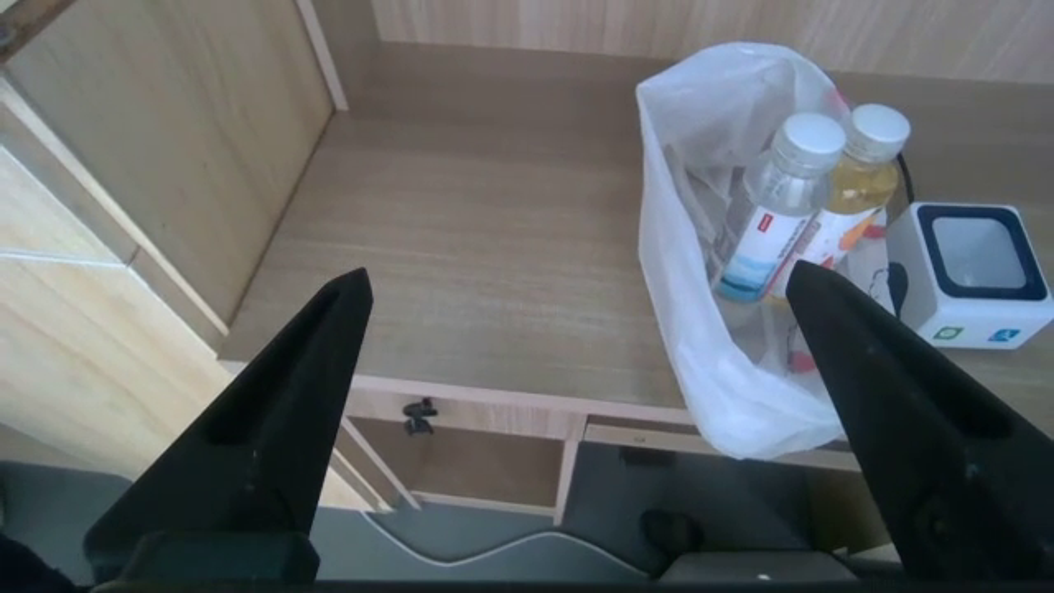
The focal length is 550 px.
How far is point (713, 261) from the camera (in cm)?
43.7
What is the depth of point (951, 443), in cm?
8.0
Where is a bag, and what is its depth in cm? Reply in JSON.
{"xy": [718, 101], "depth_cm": 51.2}
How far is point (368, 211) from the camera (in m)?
0.54
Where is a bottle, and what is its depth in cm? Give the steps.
Location: (781, 190)
Edges: (739, 183), (805, 227)
Size in the image = √((805 - 739)² + (227 - 183)²) = 79 px
Real size ≈ 5.2 cm
Depth = focal length × real size / size in the image = 550 × 5.2 / 79 = 36.2 cm
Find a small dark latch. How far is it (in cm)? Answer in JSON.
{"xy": [419, 410], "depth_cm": 48.4}
